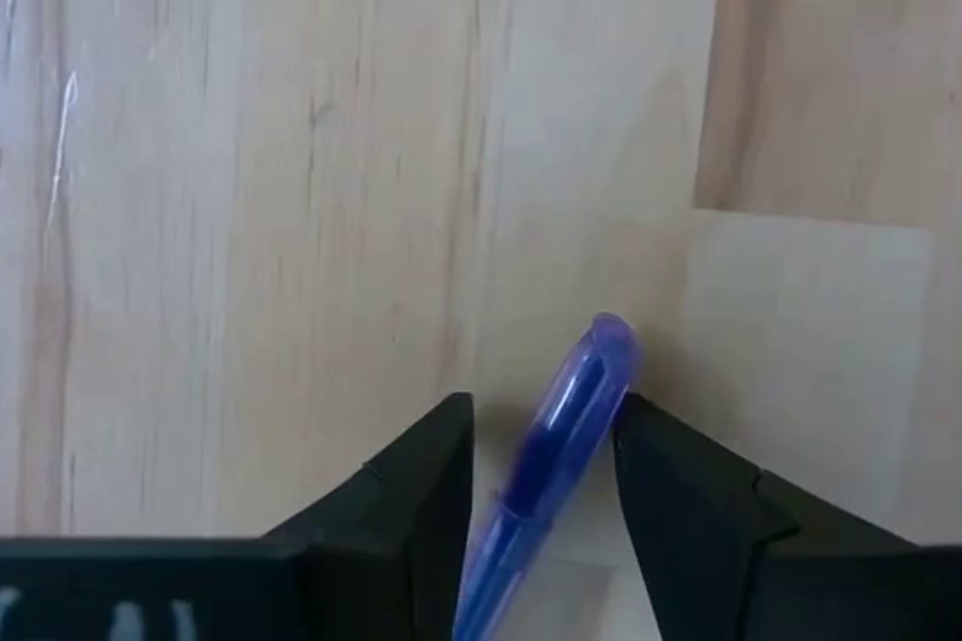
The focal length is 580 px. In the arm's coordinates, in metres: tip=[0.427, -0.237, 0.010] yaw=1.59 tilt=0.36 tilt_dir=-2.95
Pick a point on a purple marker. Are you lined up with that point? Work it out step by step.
Purple marker: at (558, 447)
Where the gripper would land: (552, 426)
Offset right in the picture: about 0.000 m
Offset up in the picture: about -0.001 m
Picture right, in the arm's axes = (cos(yaw), sin(yaw)) = (cos(1.59), sin(1.59)) = (-0.019, 1.000)
Picture up, in the arm's axes = (-sin(yaw), cos(yaw)) = (-1.000, -0.019)
Move = offset right * picture right + offset up * picture up = 0.000 * (-0.019, 1.000) + (-0.001) * (-1.000, -0.019) = (0.001, 0.000) m
Target = tip + move = (0.427, -0.237) + (0.001, 0.000) = (0.428, -0.237) m
Length of the move = sqrt(0.001^2 + 0.000^2) = 0.001 m
Lined up (within 0.02 m)? 0.001 < 0.02, so yes
